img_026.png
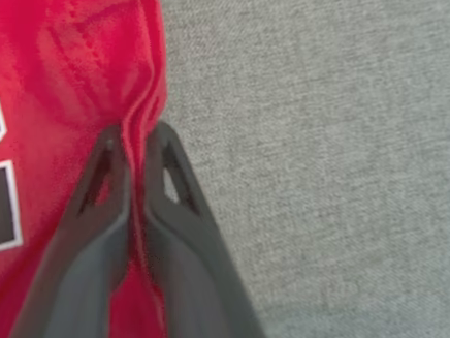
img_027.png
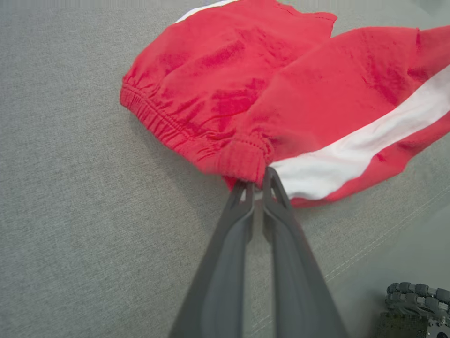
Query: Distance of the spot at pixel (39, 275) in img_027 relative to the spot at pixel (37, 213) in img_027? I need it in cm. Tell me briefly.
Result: roughly 4.5 centimeters
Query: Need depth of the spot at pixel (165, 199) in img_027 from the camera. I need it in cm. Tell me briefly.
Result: Estimated at 20.1 centimeters.
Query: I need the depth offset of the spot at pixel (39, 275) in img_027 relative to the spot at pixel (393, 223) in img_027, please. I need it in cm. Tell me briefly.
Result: Estimated -5.8 centimeters.
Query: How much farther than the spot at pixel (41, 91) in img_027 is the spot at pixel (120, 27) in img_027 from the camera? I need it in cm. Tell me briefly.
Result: Depth difference is 5.4 centimeters.
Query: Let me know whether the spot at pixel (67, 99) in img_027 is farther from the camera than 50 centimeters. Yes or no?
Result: no
